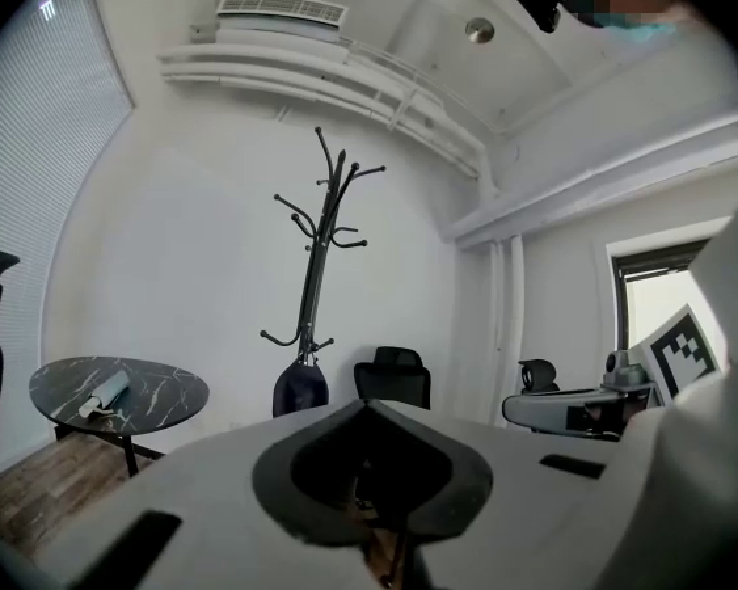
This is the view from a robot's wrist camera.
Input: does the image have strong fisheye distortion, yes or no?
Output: yes
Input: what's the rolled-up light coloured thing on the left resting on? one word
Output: table
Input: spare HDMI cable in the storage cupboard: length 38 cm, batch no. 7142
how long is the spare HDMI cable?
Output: 38 cm
Input: What's the camera's distance to the stand at (321, 260) (cm)?
Output: ~58.4 centimetres
Input: what's the real distance the spot at pixel (228, 224) to the point at (299, 391)
Answer in cm.
Output: ~115.7 centimetres
Input: What depth would a depth sensor at the camera report for the spot at pixel (228, 224) (cm)?
Output: ~105.0 centimetres
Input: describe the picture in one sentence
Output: A fisheye view of a white-walled room with a black coat rack, a dark marbled oval table on the left, office chairs, pipes near the ceiling and a black-and-white marker on the right.
Input: I'd like the distance from the camera to the point at (299, 391). Answer in cm.
Output: ~43.5 centimetres
